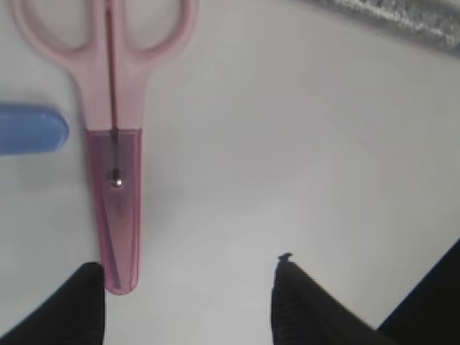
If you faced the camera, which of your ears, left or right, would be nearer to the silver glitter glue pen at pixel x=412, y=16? left
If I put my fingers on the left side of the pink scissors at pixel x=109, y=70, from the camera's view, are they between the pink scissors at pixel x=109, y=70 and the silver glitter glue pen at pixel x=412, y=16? no
